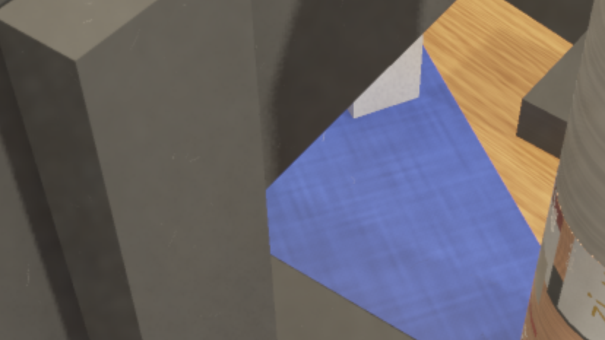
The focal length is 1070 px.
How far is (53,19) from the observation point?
0.23 m

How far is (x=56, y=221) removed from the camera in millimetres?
287

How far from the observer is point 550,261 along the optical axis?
14.76 inches

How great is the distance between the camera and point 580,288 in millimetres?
356

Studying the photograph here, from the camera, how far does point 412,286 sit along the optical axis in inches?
20.64

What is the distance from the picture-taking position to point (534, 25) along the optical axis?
2.136 feet

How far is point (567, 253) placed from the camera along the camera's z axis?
1.167ft
